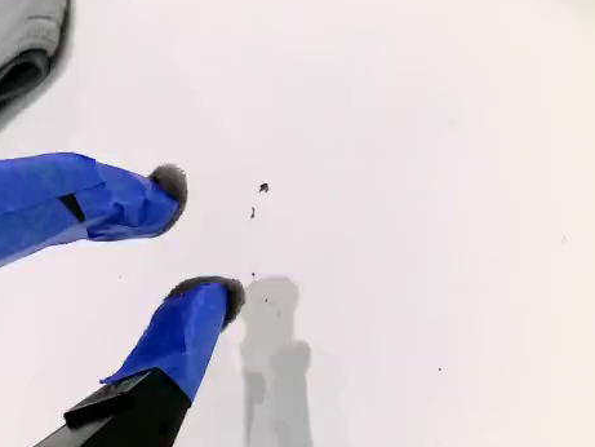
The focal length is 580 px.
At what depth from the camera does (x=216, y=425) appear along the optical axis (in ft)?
0.52

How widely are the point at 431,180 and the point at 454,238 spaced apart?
0.055ft

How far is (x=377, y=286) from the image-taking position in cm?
14.4

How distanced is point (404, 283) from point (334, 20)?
0.09 m

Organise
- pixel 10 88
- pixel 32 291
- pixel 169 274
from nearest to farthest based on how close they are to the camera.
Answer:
pixel 169 274 → pixel 32 291 → pixel 10 88

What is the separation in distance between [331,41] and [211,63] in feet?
0.18

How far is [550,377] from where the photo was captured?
4.56 inches

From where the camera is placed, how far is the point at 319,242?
15.9 centimetres

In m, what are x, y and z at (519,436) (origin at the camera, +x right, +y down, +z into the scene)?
(0.043, 0.041, 0.115)

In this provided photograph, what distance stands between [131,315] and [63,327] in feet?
0.12

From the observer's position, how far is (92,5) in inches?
11.53

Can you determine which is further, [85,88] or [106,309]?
[85,88]

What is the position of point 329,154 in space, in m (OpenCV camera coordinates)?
(0.009, -0.020, 0.167)

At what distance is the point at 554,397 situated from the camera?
11.4 centimetres

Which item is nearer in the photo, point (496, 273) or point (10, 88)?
point (496, 273)

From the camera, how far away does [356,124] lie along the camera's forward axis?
16.5cm

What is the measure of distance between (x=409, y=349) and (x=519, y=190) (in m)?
0.04

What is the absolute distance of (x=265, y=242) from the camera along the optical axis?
0.560 ft

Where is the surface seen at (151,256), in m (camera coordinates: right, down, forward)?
(-0.050, 0.011, 0.197)

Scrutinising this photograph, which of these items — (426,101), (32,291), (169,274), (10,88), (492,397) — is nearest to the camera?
(492,397)

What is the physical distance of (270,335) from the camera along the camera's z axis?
0.16 meters

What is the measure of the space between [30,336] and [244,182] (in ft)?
0.36

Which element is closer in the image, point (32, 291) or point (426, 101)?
point (426, 101)
